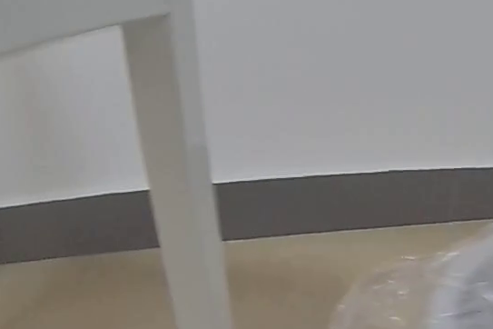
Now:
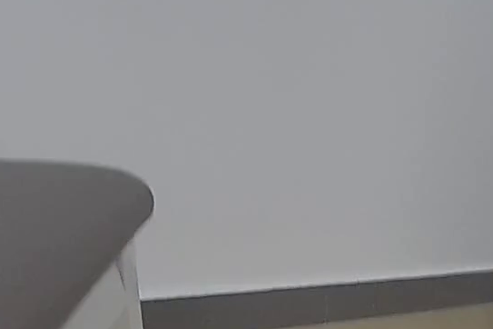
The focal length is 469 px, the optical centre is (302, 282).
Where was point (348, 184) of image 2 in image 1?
[481, 34]
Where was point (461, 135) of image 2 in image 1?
out of view
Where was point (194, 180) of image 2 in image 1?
[289, 23]
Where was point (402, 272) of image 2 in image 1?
out of view
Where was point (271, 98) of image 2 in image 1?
out of view
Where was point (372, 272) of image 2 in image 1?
out of view
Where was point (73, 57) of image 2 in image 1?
out of view
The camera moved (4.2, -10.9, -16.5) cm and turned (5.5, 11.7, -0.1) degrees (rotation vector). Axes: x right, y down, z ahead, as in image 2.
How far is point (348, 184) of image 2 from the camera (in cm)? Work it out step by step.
Match in image 1: (481, 34)
Lens distortion: too large to triangulate
Depth by eye ≈ 80.5 cm
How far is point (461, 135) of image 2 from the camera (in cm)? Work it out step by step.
Match in image 1: out of view, so can't triangulate
Depth by eye ≈ 82.7 cm
